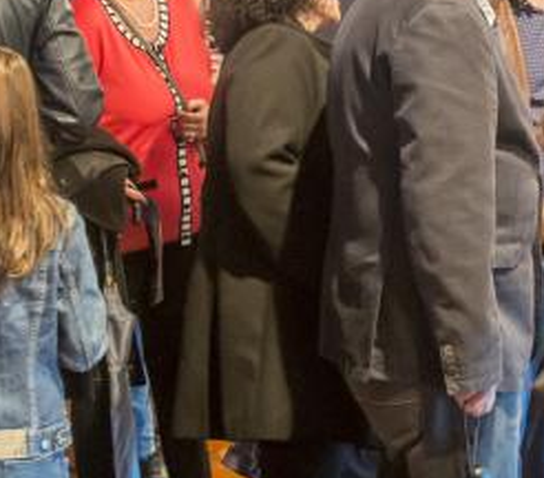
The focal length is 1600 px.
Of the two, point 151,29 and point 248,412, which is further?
point 151,29

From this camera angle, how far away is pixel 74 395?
8.25 feet

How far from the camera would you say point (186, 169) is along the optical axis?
351 cm

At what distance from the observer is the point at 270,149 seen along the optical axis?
2739 mm

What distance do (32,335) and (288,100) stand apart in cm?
69

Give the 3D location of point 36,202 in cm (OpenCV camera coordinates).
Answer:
(-34, -5, 227)

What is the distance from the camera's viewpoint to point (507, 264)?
96.9 inches

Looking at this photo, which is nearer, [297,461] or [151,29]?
[297,461]

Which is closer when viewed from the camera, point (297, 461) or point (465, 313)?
point (465, 313)

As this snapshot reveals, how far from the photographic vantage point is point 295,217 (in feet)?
9.07

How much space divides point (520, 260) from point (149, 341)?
130 centimetres

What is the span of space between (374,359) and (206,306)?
49cm

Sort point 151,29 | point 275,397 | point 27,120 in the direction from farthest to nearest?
point 151,29
point 275,397
point 27,120

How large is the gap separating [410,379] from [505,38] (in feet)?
3.12

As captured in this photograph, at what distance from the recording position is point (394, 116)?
2.38 m

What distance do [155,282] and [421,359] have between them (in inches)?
40.7

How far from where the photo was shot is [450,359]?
2361mm

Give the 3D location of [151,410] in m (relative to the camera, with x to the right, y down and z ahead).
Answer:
(-0.33, 0.46, 4.32)

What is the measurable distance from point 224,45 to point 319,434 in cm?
72

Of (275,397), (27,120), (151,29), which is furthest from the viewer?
(151,29)

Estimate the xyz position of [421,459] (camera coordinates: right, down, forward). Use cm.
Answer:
(23, 34, 252)

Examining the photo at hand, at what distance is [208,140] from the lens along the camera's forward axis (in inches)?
113

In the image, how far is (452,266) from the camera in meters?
2.33
